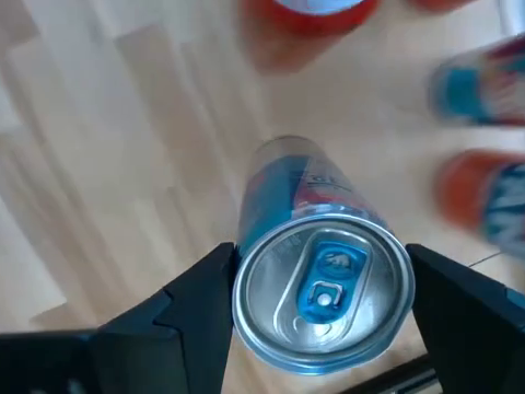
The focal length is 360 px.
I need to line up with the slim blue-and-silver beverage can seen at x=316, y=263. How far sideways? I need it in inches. 0.2 inches to the left
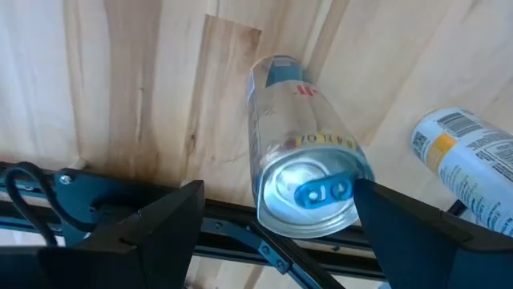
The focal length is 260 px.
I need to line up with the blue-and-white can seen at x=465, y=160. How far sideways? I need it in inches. 5.6 inches to the right
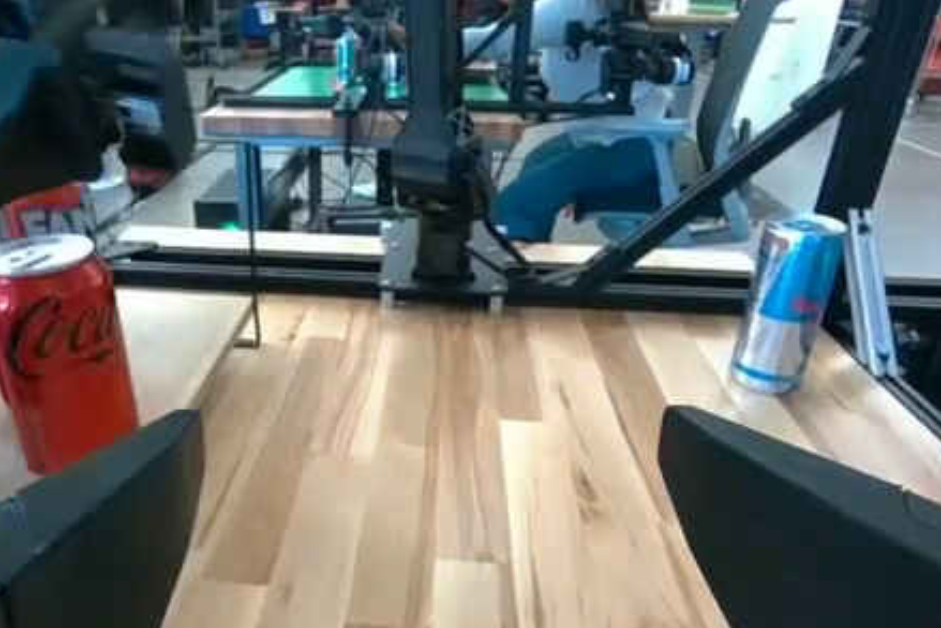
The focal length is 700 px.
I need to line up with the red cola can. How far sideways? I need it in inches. 6.5 inches to the left
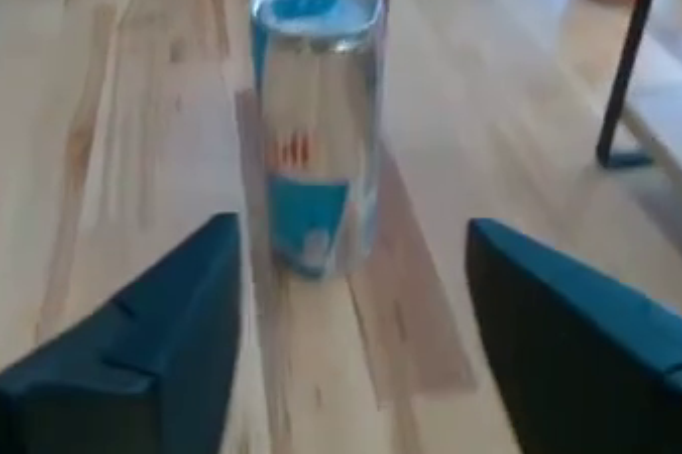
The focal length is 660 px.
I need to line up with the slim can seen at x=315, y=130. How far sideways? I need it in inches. 0.3 inches to the left
